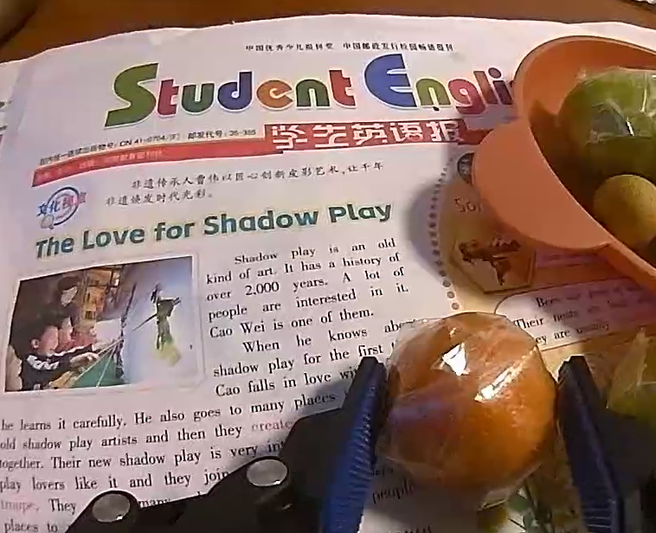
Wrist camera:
distance between the newspaper at pixel (123, 299) and the orange at pixel (470, 407) (cm) ... 9.8
viewer distance to the orange at pixel (470, 407) (cm) ... 9.6
the spot at (548, 123) or the spot at (512, 147) farther away ... spot at (548, 123)
the spot at (615, 150) z distance from camera (cm) ... 14.5
the newspaper at pixel (123, 299) or the spot at (149, 8) in front ... newspaper at pixel (123, 299)
the spot at (35, 204)/the spot at (282, 26) closer to camera ... spot at (35, 204)
the spot at (632, 240) to the spot at (149, 8) dist (cm) ... 23.8
